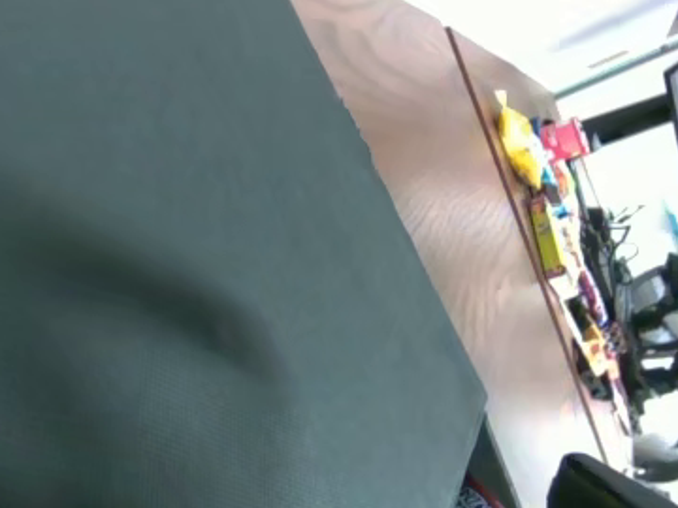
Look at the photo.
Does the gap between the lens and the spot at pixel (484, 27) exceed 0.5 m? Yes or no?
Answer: Yes.
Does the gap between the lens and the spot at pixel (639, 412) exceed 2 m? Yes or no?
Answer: No.
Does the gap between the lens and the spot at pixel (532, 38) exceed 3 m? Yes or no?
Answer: No.
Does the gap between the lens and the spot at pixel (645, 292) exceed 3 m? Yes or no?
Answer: No.
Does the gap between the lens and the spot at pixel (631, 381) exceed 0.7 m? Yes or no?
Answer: Yes.
